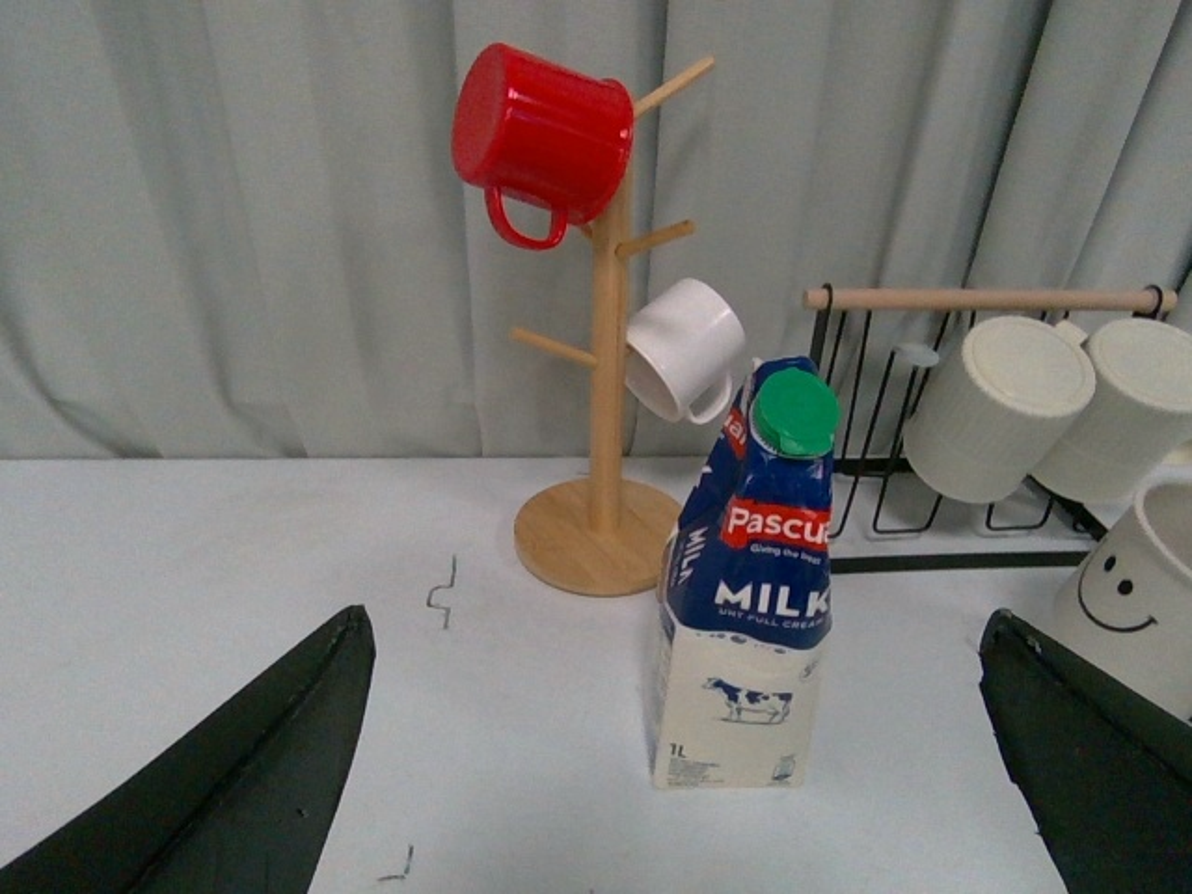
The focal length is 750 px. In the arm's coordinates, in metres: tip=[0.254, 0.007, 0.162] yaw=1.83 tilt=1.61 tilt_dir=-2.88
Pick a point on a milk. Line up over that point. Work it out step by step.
Milk: pixel (745, 596)
Spot straight below the gripper: below the image
Gap right in the image ~ 0.052 m
Gap up in the image ~ 0.145 m
Image right, in the arm's axes = (cos(yaw), sin(yaw)) = (cos(1.83), sin(1.83)) = (-0.256, 0.967)
Image up, in the arm's axes = (-sin(yaw), cos(yaw)) = (-0.967, -0.256)
Move = gap right * image right + gap up * image up = 0.052 * (-0.256, 0.967) + 0.145 * (-0.967, -0.256) = (-0.154, 0.013) m
New position = tip + move = (0.254, 0.007) + (-0.154, 0.013) = (0.100, 0.020) m
Distance to move = sqrt((-0.154)**2 + 0.013**2) = 0.155 m
Lined up before moving (within 0.02 m)? 0.155 >= 0.02, so no
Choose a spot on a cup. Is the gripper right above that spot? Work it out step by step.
Cup: pixel (1135, 593)
Spot straight below the gripper: below the image
Gap right in the image ~ 0.260 m
Gap up in the image ~ 0.206 m
Image right, in the arm's axes = (cos(yaw), sin(yaw)) = (cos(1.83), sin(1.83)) = (-0.256, 0.967)
Image up, in the arm's axes = (-sin(yaw), cos(yaw)) = (-0.967, -0.256)
Move = gap right * image right + gap up * image up = 0.260 * (-0.256, 0.967) + 0.206 * (-0.967, -0.256) = (-0.266, 0.199) m
New position = tip + move = (0.254, 0.007) + (-0.266, 0.199) = (-0.012, 0.206) m
Distance to move = sqrt((-0.266)**2 + 0.199**2) = 0.332 m
Lined up (within 0.02 m)? 0.332 >= 0.02, so no
